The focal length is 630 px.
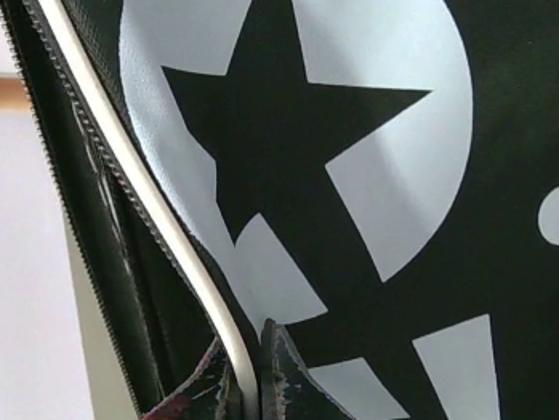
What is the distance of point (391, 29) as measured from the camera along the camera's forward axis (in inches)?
6.63

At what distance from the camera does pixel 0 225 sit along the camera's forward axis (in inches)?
34.86

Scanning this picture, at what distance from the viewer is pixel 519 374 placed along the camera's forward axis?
20.9cm

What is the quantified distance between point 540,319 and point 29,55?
0.565ft

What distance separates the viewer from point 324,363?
17.8 centimetres

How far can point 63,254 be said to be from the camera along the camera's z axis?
0.921 metres

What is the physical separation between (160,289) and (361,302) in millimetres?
64

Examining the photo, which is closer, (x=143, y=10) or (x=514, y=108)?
(x=143, y=10)

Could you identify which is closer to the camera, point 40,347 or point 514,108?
point 514,108

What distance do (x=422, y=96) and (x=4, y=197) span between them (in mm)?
843

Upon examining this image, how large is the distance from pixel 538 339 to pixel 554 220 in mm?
41

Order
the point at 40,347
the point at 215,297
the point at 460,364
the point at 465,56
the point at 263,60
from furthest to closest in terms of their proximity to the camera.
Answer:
the point at 40,347
the point at 460,364
the point at 465,56
the point at 263,60
the point at 215,297

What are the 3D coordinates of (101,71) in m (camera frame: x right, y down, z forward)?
(-0.033, -0.026, 0.119)

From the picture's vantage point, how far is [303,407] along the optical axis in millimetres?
93

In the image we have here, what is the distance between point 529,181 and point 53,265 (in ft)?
2.716

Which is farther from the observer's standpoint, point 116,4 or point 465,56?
point 465,56

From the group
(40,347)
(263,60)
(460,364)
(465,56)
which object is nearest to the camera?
(263,60)

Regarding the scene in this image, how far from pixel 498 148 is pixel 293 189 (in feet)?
0.218

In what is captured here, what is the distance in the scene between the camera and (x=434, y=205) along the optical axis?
7.25 inches

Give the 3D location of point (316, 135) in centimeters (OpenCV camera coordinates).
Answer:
(1.0, -1.9, 16.6)

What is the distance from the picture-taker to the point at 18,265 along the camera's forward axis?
88.5 centimetres

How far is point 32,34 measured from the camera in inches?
4.85

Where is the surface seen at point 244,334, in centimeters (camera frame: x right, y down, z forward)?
(-0.7, 2.5, 12.3)
